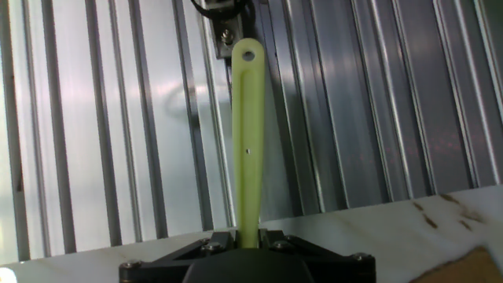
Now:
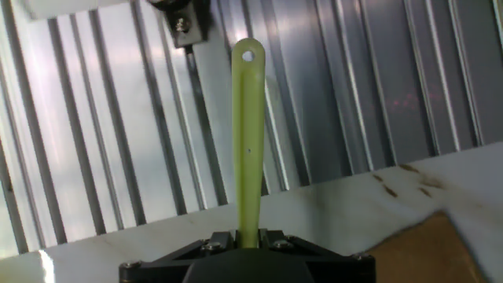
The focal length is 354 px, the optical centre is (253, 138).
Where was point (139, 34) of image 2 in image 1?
[181, 42]
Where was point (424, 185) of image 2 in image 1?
[465, 218]
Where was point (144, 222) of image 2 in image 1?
[165, 237]
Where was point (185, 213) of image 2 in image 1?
[211, 229]
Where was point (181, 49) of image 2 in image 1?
[222, 61]
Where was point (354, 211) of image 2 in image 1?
[393, 241]
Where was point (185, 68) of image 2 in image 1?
[224, 80]
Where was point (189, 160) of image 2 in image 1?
[220, 174]
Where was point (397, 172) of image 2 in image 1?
[437, 202]
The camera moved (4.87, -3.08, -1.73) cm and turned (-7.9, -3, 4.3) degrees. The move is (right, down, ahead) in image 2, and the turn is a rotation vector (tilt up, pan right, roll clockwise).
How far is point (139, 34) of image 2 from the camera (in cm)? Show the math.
Match in image 1: (181, 42)
Lens distortion: small
Corrected for the turn = (181, 42) rotated by (7.9, 3, -4.3) degrees = (188, -6)
Shift in x = 188 - 139 = 49 px
Pixels from centre = 188 - 253 = -65 px
Depth = (focal length × move right - pixels from centre × move ahead) / shift = (354 × 4.87 - (-65) × (-1.73)) / 49 = (1723.98 - 112.45) / 49 = 1611.53 / 49 = 32.9 cm
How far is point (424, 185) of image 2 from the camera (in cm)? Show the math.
Match in image 1: (465, 218)
Lens distortion: small
Corrected for the turn = (465, 218) rotated by (7.9, 3, -4.3) degrees = (490, 153)
Shift in x = 490 - 424 = 66 px
Pixels from centre = 490 - 253 = 237 px
Depth = (focal length × move right - pixels from centre × move ahead) / shift = (354 × 4.87 - 237 × (-1.73)) / 66 = (1723.98 - (-410.01)) / 66 = 2133.99 / 66 = 32.3 cm
